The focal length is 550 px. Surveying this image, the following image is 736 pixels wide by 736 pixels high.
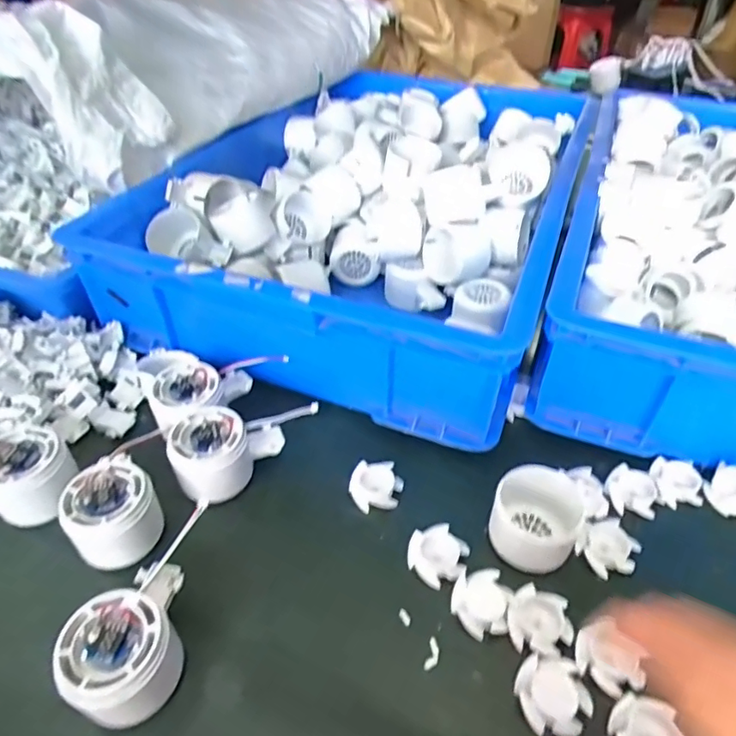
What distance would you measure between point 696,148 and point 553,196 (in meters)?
0.310

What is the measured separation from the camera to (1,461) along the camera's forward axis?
15.34 inches

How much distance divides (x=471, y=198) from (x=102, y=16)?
1.547 ft

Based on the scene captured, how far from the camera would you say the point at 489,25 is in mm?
914

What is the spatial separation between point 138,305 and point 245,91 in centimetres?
30.6

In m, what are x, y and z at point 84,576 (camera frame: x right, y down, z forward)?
(-0.198, 0.145, 0.382)

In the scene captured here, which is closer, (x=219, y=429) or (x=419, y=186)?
(x=219, y=429)

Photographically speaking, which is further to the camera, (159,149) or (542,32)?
(542,32)

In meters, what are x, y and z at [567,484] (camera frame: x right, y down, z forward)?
(0.140, 0.082, 0.384)

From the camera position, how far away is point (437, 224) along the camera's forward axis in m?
0.557

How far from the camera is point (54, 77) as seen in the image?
1.605 feet

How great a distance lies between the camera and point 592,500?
0.400 meters

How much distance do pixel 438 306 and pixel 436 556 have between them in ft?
0.881

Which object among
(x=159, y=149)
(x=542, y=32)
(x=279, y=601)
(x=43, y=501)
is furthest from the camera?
(x=542, y=32)

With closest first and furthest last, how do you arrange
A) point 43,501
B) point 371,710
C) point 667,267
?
point 371,710, point 43,501, point 667,267

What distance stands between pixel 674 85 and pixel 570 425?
1.008 metres

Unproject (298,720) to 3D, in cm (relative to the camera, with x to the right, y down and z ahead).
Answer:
(-4.1, 20.8, 32.2)

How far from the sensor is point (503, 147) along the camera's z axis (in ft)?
2.098

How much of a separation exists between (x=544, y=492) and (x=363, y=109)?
1.962 feet

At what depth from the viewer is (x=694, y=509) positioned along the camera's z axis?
1.377 ft

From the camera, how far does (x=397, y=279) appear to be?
59.3 centimetres

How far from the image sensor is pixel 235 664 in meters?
0.335
